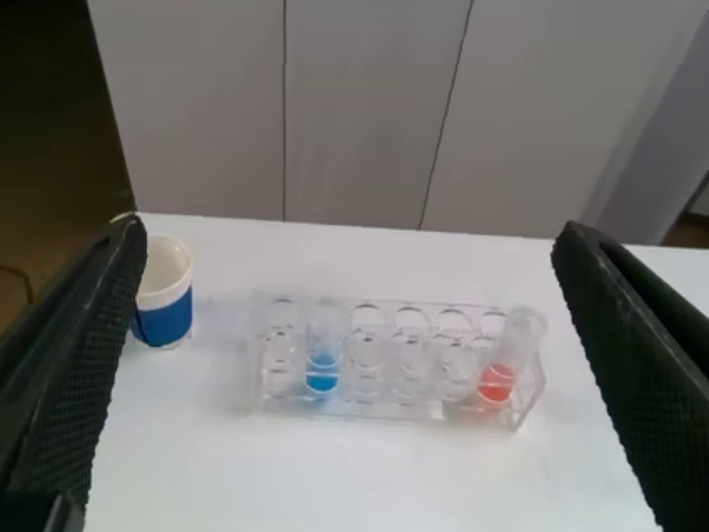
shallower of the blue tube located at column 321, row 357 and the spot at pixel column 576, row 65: The blue tube located at column 321, row 357
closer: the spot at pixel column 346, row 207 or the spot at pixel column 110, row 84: The spot at pixel column 110, row 84
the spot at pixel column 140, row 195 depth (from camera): 133 cm
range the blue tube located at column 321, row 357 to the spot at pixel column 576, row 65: 89 cm
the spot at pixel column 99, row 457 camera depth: 42 cm
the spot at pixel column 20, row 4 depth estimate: 288 cm
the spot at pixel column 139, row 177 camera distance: 129 cm
